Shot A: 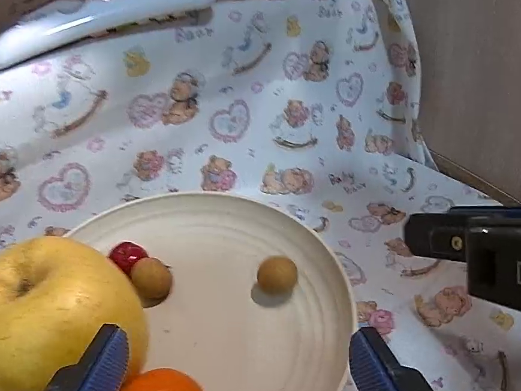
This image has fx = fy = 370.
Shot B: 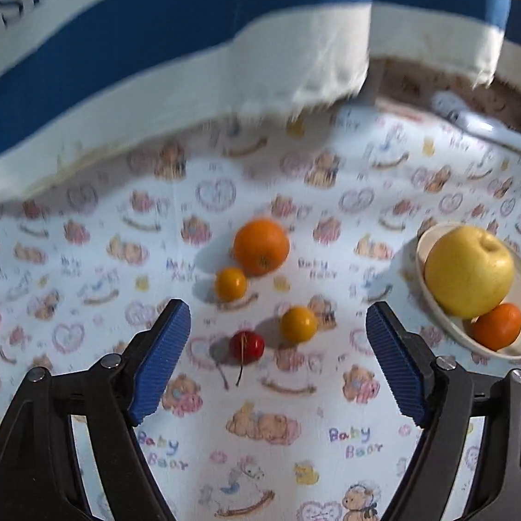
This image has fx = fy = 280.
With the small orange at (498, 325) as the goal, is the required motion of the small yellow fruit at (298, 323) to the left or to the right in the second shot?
right
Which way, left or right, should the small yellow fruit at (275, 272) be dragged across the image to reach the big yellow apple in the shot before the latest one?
left
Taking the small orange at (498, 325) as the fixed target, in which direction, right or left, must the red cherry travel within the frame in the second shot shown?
right
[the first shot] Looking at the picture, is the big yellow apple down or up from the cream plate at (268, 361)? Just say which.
up
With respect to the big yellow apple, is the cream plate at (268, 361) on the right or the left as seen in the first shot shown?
right
